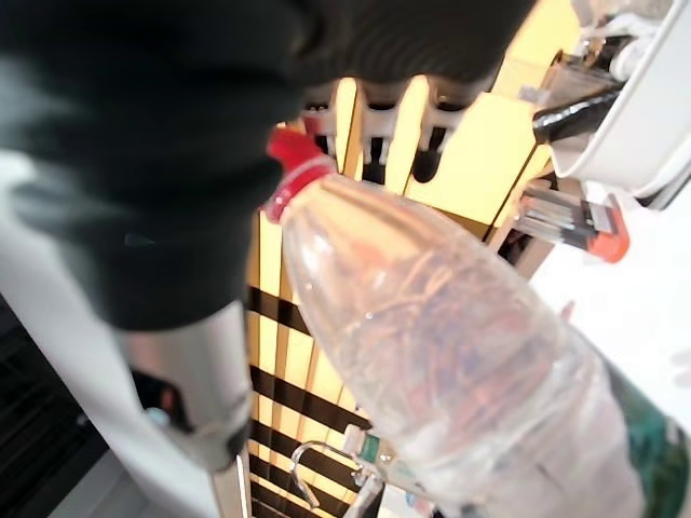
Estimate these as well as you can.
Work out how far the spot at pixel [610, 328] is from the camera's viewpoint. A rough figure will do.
14 in
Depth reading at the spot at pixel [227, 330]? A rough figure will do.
3 in
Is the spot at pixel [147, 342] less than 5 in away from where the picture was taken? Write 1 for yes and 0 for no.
1
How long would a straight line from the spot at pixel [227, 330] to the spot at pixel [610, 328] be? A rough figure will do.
16 in
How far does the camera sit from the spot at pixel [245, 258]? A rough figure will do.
3 in
